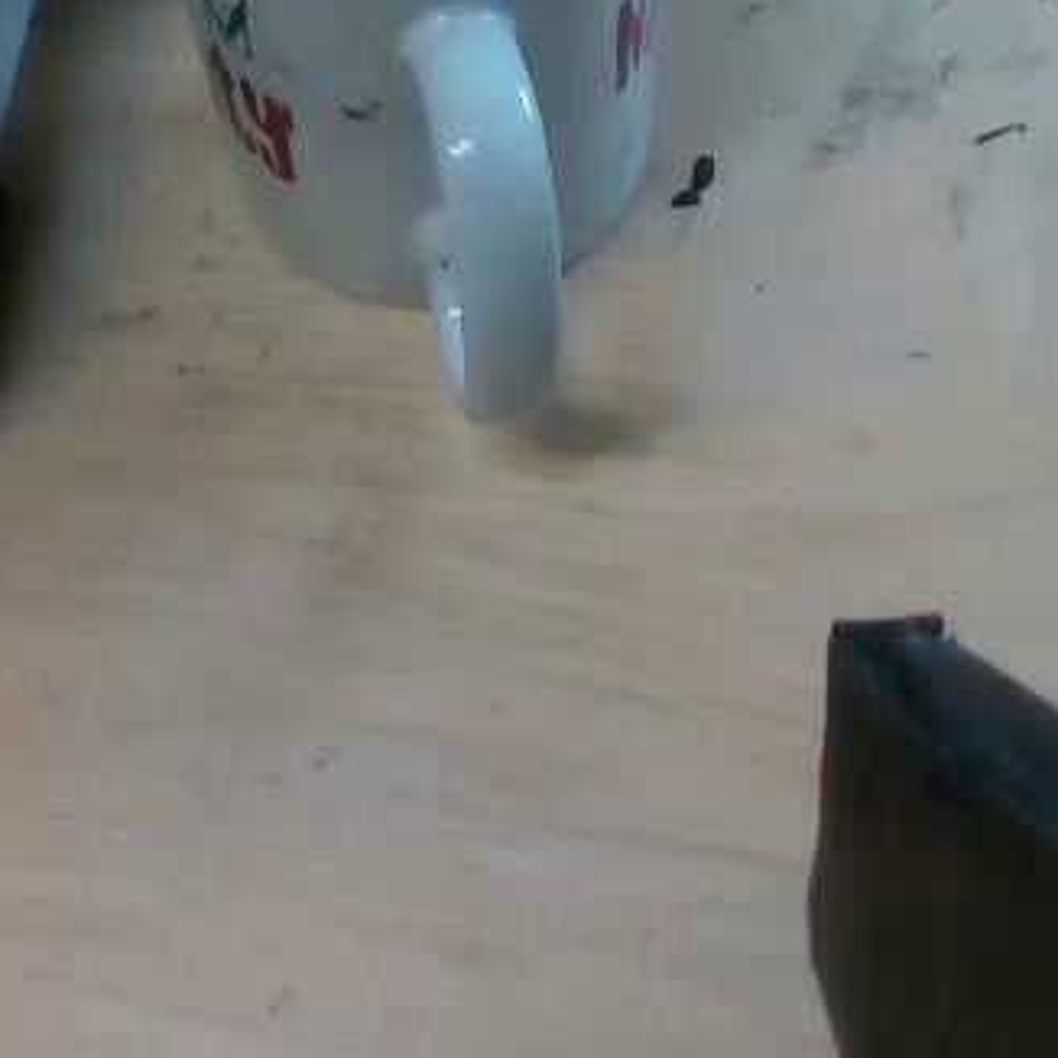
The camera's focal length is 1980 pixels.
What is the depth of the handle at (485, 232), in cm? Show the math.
Actual size ≈ 6.6 cm
Opposite edges: (471, 12), (498, 420)
Size in the image = √((498 - 471)² + (420 - 12)²) = 409 px
Distance from the camera = focal length · actual size / size in the image = 1980 · 6.6 / 409 = 32.0 cm
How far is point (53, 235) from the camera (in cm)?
39.6
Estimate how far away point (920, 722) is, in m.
0.10
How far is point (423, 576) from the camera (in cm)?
34.4
